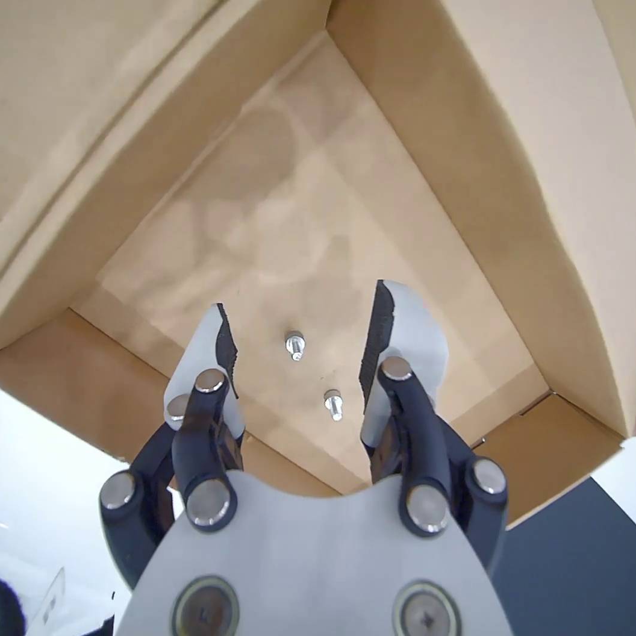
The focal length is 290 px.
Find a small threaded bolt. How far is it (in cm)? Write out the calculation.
Position in the image: (332, 396)
Edge pixels: (333, 389), (333, 420)
Apparent size = 420 - 389 = 31 px
Actual size ~ 2.1 cm
Depth = focal length * actual size / apparent size = 290 * 2.1 / 31 = 19.6 cm
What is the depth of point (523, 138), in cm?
9.7
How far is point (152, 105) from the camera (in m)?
0.08
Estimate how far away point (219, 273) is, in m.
0.17
